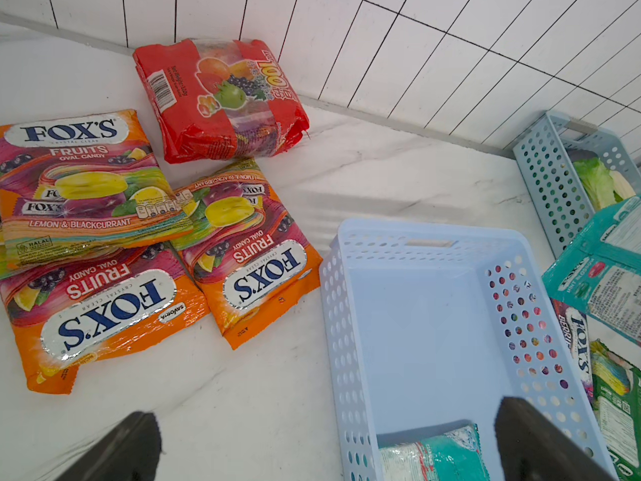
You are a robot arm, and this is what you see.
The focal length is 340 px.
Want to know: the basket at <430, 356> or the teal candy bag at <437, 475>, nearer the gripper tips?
teal candy bag

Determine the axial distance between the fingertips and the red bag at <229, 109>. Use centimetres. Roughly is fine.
32

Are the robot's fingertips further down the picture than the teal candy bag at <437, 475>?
no

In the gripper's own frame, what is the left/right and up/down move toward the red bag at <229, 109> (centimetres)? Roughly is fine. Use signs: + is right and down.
[-8, -3]

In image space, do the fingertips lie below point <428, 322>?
yes

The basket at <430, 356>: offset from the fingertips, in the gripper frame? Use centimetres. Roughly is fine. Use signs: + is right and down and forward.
[14, 21, 23]

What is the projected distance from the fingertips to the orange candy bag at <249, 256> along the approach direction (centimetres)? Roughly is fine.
23

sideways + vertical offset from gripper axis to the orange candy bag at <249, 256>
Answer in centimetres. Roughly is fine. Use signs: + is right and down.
[-5, 8]

